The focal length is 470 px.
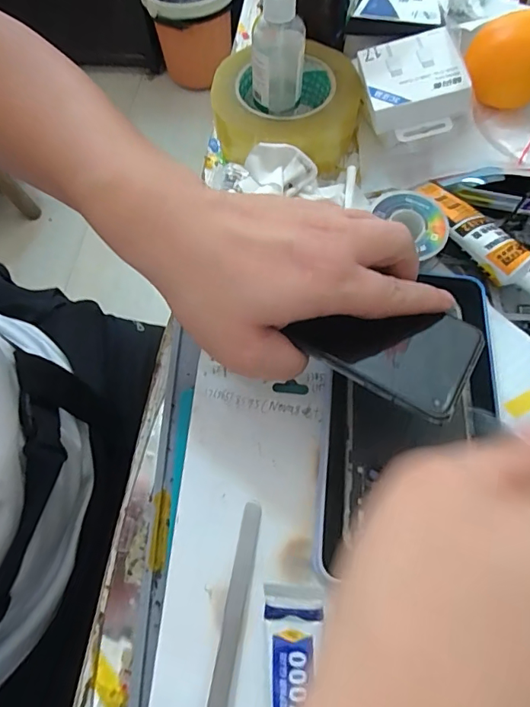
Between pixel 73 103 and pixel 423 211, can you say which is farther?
pixel 423 211

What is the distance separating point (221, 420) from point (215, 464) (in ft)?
0.08

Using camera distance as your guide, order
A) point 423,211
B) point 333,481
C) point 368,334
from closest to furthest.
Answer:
point 368,334 → point 333,481 → point 423,211

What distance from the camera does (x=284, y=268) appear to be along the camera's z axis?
211mm

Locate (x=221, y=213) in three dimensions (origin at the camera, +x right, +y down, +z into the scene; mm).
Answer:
(-21, -69, 221)

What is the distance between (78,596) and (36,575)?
0.13 m

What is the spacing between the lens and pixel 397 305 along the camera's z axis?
0.781 ft

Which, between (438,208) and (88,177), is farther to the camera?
(438,208)

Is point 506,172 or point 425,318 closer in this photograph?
point 425,318

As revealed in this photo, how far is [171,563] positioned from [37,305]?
0.39 m

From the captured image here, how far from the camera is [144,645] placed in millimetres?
258

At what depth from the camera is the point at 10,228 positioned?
48.65 inches

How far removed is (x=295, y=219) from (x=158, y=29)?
1.33 m

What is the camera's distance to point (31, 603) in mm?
415

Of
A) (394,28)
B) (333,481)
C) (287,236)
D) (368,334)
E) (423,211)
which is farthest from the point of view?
(394,28)

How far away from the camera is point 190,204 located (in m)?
0.22

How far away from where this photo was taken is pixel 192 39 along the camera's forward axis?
1.19 meters

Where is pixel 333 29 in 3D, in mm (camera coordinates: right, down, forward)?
(59, -279, 374)

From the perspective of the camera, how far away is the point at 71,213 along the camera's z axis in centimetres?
125.8

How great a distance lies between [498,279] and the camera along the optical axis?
0.31 meters

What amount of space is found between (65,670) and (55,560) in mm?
152

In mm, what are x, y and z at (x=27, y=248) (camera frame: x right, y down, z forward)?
(-651, -291, 1251)

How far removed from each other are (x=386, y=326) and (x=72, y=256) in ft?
4.04
